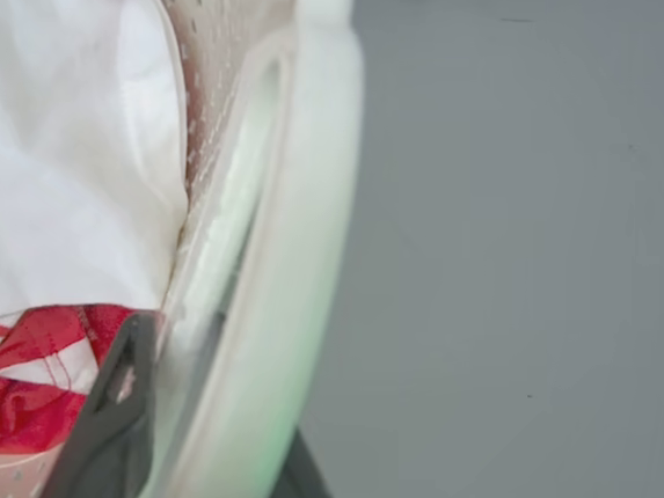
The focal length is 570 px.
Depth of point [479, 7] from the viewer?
20.4 in from the camera.
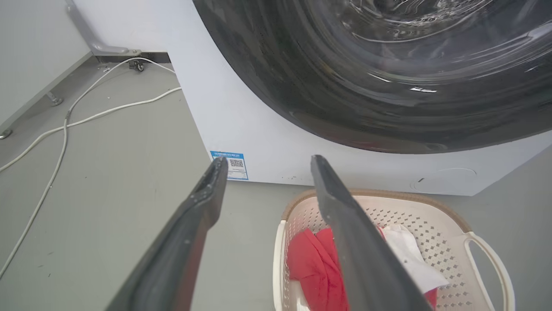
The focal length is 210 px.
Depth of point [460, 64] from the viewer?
9.9 in from the camera.
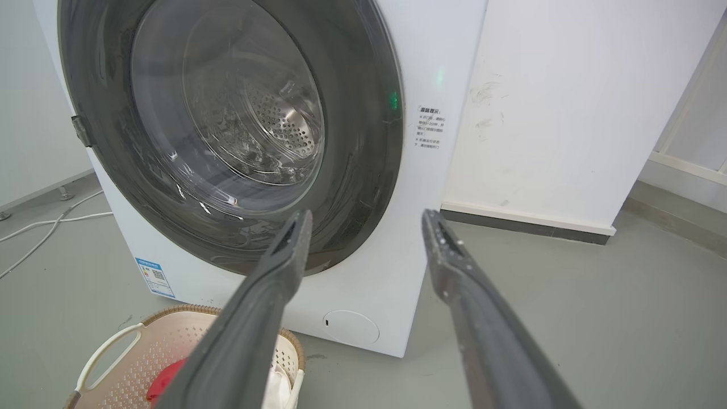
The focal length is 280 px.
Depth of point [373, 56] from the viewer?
10.1 in from the camera.
